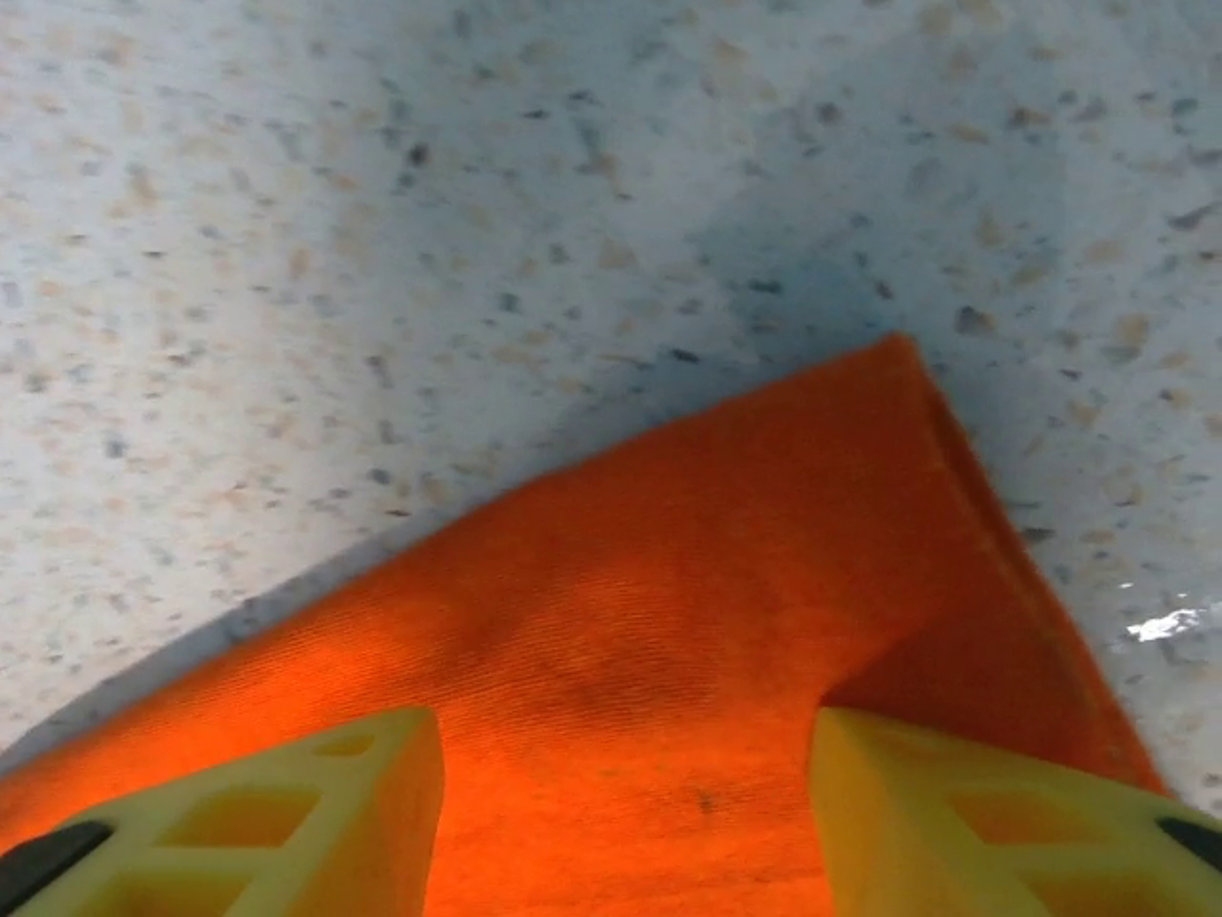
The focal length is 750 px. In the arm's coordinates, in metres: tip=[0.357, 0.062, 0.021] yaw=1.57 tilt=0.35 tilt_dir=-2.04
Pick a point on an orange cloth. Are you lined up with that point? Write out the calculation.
Orange cloth: at (625, 639)
Going straight down, the gripper lands at: (639, 713)
Gap right in the picture ≈ -0.002 m
Gap up in the picture ≈ 0.011 m
Picture right, in the arm's axes = (cos(yaw), sin(yaw)) = (cos(1.57), sin(1.57)) = (0.001, 1.000)
Picture up, in the arm's axes = (-sin(yaw), cos(yaw)) = (-1.000, 0.001)
Move = gap right × picture right + gap up × picture up = -0.002 × (0.001, 1.000) + 0.011 × (-1.000, 0.001) = (-0.011, -0.002) m
Target = tip + move = (0.357, 0.062) + (-0.011, -0.002) = (0.346, 0.060) m
Distance to move = √((-0.011)² + (-0.002)²) = 0.011 m
Lined up (within 0.02 m)? 0.011 < 0.02, so yes
